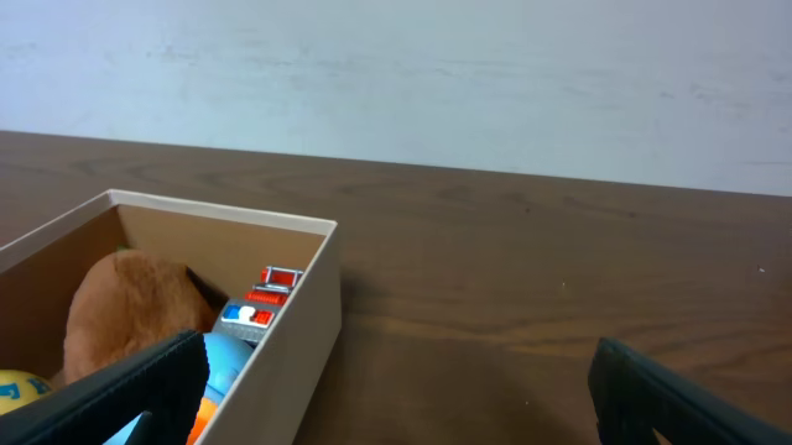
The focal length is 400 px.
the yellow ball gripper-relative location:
0.190 metres left / 0.092 metres down / 0.078 metres forward
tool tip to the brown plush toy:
0.204 metres
